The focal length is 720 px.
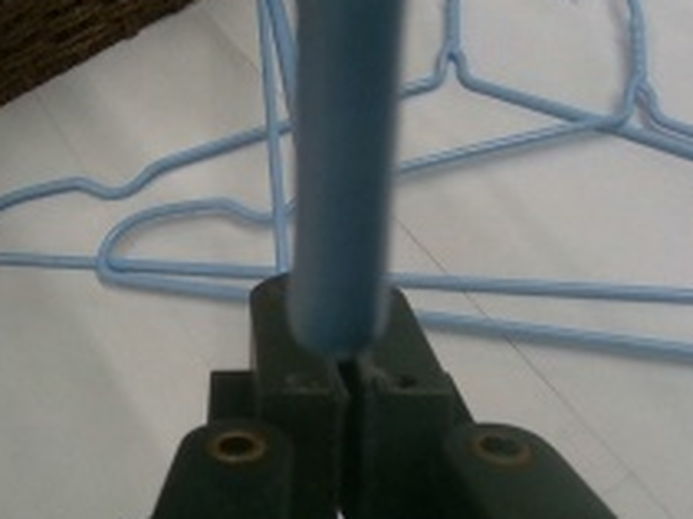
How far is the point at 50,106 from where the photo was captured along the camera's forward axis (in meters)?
0.325

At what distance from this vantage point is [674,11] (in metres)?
0.335

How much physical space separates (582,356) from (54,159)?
231 mm

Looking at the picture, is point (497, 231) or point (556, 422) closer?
point (556, 422)

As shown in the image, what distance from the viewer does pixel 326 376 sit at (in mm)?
80

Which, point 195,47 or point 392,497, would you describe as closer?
point 392,497

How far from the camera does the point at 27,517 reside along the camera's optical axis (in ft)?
0.742

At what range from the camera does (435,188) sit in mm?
291

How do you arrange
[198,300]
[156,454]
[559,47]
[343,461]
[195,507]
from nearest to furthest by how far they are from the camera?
[195,507] → [343,461] → [156,454] → [198,300] → [559,47]

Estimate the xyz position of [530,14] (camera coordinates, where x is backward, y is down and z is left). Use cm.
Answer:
(-33.9, -10.9, -8.1)

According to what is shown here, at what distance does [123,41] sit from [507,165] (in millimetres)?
193

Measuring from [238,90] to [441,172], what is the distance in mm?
100

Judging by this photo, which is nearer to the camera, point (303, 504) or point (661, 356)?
point (303, 504)

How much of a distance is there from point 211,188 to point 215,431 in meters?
0.234

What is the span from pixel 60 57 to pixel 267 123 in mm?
108

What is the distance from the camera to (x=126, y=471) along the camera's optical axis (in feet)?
0.768

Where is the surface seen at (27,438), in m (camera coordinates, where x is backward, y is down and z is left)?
(-0.241, 0.064, 0.114)

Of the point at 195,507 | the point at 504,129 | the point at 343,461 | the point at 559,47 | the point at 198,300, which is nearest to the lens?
the point at 195,507

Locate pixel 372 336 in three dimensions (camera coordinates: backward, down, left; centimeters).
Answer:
(-8.6, 0.9, -0.3)

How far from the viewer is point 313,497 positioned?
7.7 centimetres

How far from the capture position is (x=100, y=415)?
245mm

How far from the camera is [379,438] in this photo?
77 mm

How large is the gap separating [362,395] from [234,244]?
0.210 meters
